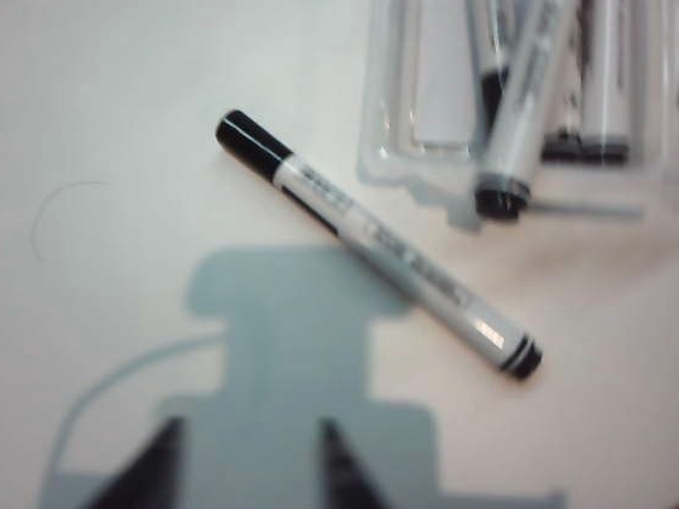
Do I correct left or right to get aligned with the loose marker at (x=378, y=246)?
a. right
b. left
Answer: a. right
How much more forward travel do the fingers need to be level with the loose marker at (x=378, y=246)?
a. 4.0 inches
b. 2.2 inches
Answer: a. 4.0 inches
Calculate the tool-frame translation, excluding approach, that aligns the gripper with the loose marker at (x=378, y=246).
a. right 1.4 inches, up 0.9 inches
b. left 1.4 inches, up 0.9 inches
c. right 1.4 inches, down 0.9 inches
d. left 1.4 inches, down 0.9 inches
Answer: c. right 1.4 inches, down 0.9 inches
